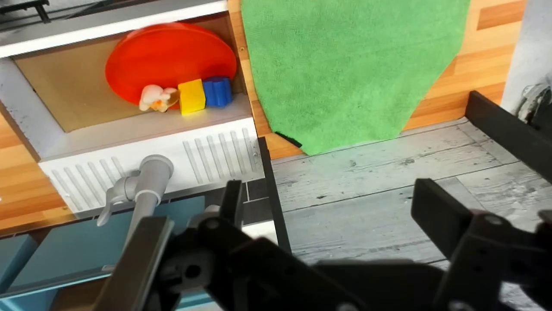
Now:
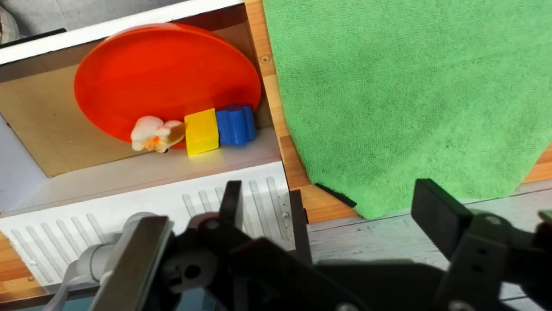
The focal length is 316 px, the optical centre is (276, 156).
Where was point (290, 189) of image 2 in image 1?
[258, 136]
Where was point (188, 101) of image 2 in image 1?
[180, 74]
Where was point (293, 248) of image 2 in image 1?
[262, 178]
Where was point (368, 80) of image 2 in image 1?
[309, 63]
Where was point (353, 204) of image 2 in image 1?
[300, 145]
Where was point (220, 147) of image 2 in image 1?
[206, 107]
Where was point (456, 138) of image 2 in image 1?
[363, 101]
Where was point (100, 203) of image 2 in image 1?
[123, 149]
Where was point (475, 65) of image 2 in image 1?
[374, 56]
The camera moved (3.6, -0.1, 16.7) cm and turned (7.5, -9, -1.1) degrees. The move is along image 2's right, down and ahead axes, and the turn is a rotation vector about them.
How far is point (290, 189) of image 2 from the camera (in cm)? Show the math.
Same point in image 1: (258, 136)
Lens distortion: small
Corrected for the turn = (258, 136) rotated by (-7.5, 9, 1.1) degrees = (308, 178)
Disparity in x = 308 − 290 = 18 px
Pixels from centre = 308 − 276 = 32 px
Depth = (focal length × move right − pixels from centre × move ahead) / disparity = (316 × 3.6 − 32 × 16.7) / 18 = (1137.6 − 534.4) / 18 = 603.2 / 18 = 33.5 cm
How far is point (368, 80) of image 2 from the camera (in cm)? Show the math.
Same point in image 1: (309, 63)
Lens distortion: small
Corrected for the turn = (309, 63) rotated by (-7.5, 9, 1.1) degrees = (360, 106)
Disparity in y = 106 − 80 = 26 px
Pixels from centre = 106 − 156 = -50 px
Depth = (focal length × move down − pixels from centre × move ahead) / disparity = (316 × (-0.1) − (-50) × 16.7) / 26 = (-31.6 − (-835)) / 26 = 803.4 / 26 = 30.9 cm
